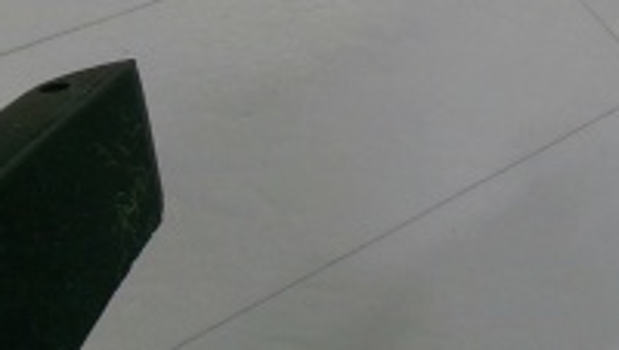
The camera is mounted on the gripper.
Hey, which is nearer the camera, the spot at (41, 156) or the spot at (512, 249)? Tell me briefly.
The spot at (41, 156), by the look of it.
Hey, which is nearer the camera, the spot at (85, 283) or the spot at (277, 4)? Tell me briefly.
The spot at (85, 283), by the look of it.
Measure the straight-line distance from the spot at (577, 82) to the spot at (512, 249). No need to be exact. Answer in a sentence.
I get 57 mm.
